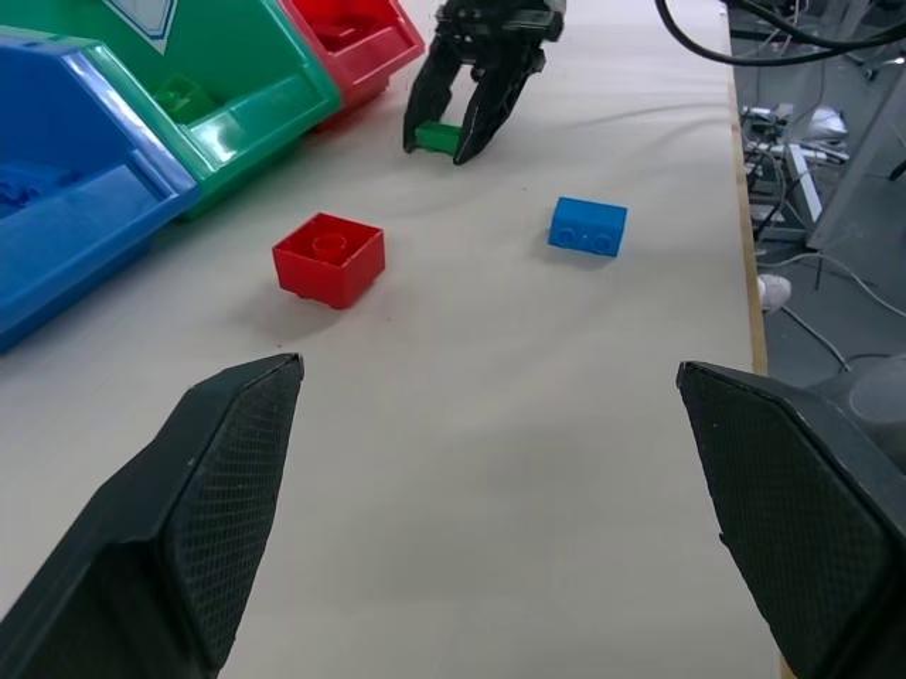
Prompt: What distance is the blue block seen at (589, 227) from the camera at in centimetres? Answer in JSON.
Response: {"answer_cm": 23.9}

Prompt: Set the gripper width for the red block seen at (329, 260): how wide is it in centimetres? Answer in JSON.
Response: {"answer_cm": 4.0}

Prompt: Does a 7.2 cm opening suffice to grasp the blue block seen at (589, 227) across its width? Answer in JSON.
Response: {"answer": true}

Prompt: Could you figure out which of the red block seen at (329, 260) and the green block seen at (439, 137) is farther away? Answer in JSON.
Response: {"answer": "green block"}

